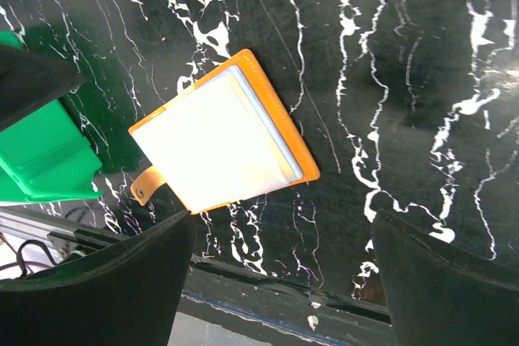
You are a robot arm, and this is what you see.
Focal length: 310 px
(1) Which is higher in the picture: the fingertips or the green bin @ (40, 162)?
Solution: The green bin @ (40, 162).
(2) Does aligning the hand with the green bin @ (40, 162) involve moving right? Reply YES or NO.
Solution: NO.
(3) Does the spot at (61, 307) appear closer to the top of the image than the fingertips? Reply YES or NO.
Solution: NO.
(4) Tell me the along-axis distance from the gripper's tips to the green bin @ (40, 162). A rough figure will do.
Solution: 11 centimeters.
